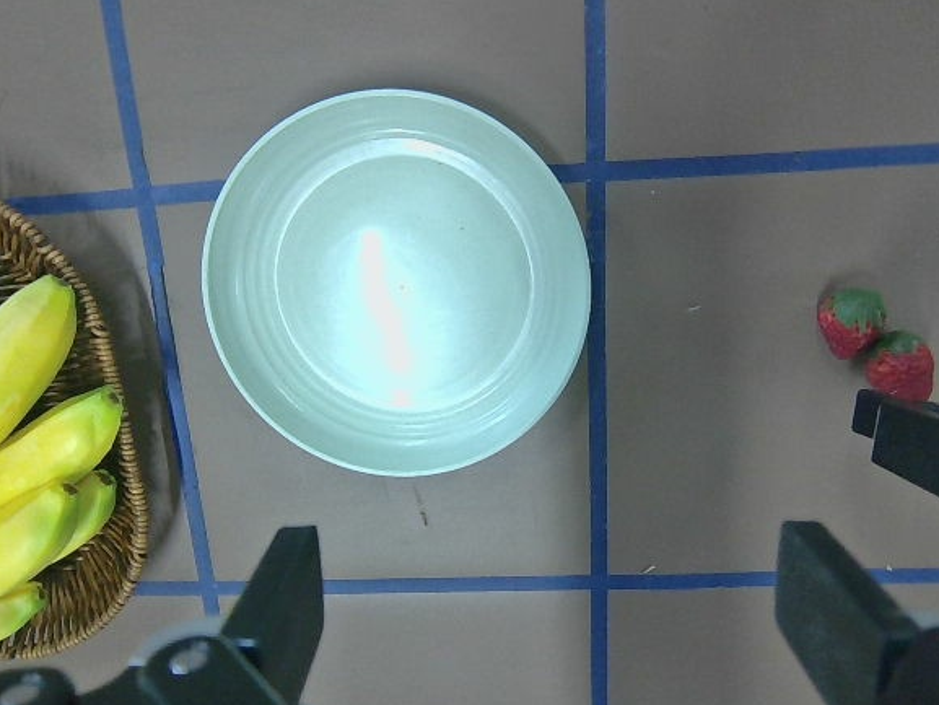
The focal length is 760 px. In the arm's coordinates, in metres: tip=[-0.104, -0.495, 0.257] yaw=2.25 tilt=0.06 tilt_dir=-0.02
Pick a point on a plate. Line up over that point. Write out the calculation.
Plate: pixel (399, 290)
Going straight down, the gripper lands at: (543, 317)
Offset right in the image ≈ -0.075 m
Offset up in the image ≈ 0.013 m
Image right, in the arm's axes = (cos(yaw), sin(yaw)) = (cos(2.25), sin(2.25)) = (-0.628, 0.778)
Image up, in the arm's axes = (-sin(yaw), cos(yaw)) = (-0.778, -0.628)
Move = offset right * image right + offset up * image up = -0.075 * (-0.628, 0.778) + 0.013 * (-0.778, -0.628) = (0.037, -0.067) m
Target = tip + move = (-0.104, -0.495) + (0.037, -0.067) = (-0.067, -0.562) m
Distance to move = sqrt(0.037^2 + (-0.067)^2) = 0.077 m
Lined up before moving (within 0.02 m)? 0.077 >= 0.02, so no
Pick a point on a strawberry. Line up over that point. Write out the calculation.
Strawberry: pixel (900, 363)
Going straight down, the gripper lands at: (543, 317)
Offset right in the image ≈ 0.179 m
Offset up in the image ≈ -0.023 m
Image right, in the arm's axes = (cos(yaw), sin(yaw)) = (cos(2.25), sin(2.25)) = (-0.628, 0.778)
Image up, in the arm's axes = (-sin(yaw), cos(yaw)) = (-0.778, -0.628)
Move = offset right * image right + offset up * image up = 0.179 * (-0.628, 0.778) + (-0.023) * (-0.778, -0.628) = (-0.095, 0.154) m
Target = tip + move = (-0.104, -0.495) + (-0.095, 0.154) = (-0.199, -0.341) m
Distance to move = sqrt((-0.095)^2 + 0.154^2) = 0.181 m
Lined up before moving (within 0.02 m)? 0.181 >= 0.02, so no
